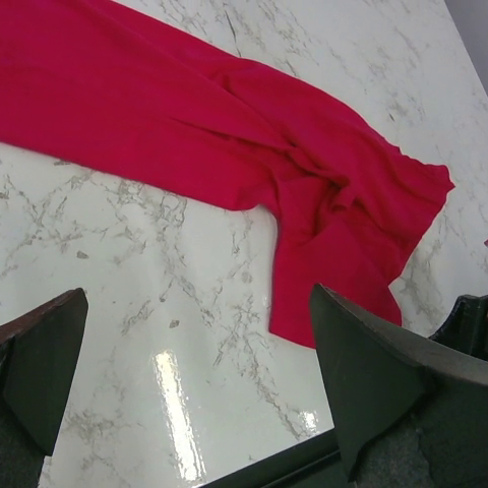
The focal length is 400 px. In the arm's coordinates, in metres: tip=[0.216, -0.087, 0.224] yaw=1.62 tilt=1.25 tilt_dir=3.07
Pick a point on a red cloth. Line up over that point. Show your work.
Red cloth: at (90, 83)
Going straight down, the gripper lands at: (107, 347)
Offset right in the picture ≈ -0.038 m
Offset up in the picture ≈ 0.259 m
Picture right, in the arm's axes = (cos(yaw), sin(yaw)) = (cos(1.62), sin(1.62)) = (-0.049, 0.999)
Picture up, in the arm's axes = (-sin(yaw), cos(yaw)) = (-0.999, -0.049)
Move = offset right × picture right + offset up × picture up = -0.038 × (-0.049, 0.999) + 0.259 × (-0.999, -0.049) = (-0.257, -0.051) m
Target = tip + move = (0.216, -0.087) + (-0.257, -0.051) = (-0.041, -0.138) m
Distance to move = √((-0.257)² + (-0.051)²) = 0.262 m
Lined up before the move (within 0.02 m)? 0.262 ≥ 0.02, so no
